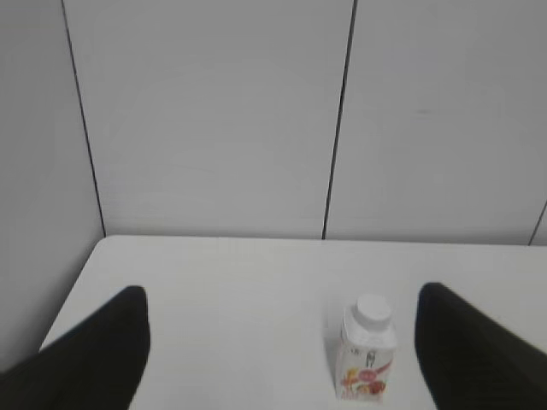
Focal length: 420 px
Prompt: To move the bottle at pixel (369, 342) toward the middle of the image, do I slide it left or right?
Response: Left

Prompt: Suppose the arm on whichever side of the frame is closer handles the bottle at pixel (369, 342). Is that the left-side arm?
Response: No

